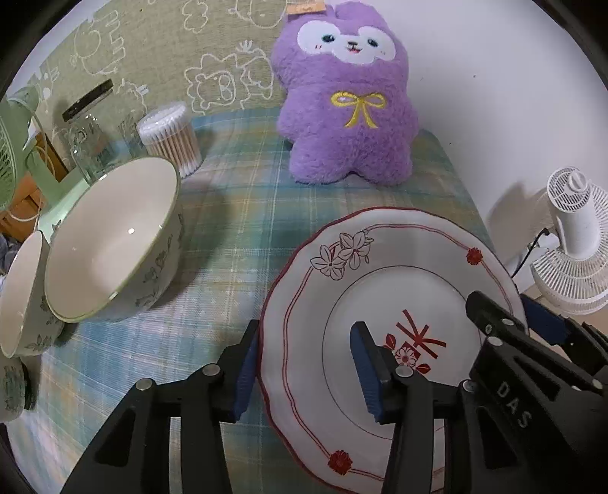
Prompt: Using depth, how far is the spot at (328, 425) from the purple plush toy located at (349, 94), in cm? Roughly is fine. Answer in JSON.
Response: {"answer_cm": 22}

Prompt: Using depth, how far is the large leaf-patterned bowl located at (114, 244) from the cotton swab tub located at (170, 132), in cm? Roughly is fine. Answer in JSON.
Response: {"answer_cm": 11}

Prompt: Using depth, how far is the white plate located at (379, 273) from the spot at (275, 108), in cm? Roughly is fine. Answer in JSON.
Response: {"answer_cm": 27}

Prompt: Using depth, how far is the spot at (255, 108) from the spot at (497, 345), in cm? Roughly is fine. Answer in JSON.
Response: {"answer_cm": 35}

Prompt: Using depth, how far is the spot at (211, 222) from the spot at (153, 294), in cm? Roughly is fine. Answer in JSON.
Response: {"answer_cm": 9}

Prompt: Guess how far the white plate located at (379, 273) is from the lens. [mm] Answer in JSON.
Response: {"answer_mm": 149}

